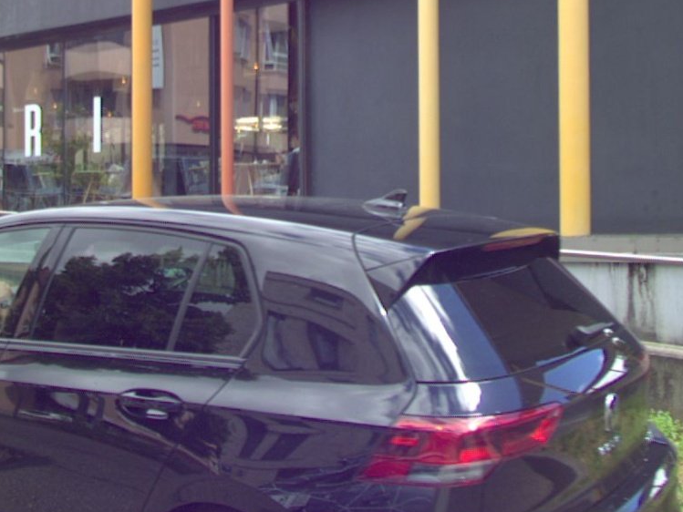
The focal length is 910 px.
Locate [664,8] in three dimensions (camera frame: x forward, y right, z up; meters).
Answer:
(9.71, 3.26, 2.48)

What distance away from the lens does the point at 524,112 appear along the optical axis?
1051cm

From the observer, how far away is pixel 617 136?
9.98m

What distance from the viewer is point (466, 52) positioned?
10775mm

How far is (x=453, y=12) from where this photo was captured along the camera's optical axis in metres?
10.8

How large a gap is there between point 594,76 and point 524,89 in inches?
55.6

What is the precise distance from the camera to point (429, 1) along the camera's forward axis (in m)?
10.1

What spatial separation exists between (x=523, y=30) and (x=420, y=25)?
1.26 metres

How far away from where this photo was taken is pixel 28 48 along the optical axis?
14501 millimetres

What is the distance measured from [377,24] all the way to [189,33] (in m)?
4.29

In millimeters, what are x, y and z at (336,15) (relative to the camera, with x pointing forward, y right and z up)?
(11635, -87, 3013)

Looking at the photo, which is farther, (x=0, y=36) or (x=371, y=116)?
(x=0, y=36)

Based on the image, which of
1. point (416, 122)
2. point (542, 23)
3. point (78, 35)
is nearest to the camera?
point (542, 23)

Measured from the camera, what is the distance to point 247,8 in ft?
40.1

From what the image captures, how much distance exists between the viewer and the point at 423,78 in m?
10.2

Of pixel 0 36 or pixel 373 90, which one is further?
pixel 0 36

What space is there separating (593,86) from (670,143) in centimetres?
119

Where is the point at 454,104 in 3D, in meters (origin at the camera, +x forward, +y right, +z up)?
(10.87, 1.30, 1.74)

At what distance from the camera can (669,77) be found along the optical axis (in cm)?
970

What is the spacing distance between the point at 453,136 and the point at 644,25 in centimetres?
231

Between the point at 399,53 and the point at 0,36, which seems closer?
the point at 399,53

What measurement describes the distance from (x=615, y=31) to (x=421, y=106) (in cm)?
232

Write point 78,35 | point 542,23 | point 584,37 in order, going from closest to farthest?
point 584,37
point 542,23
point 78,35
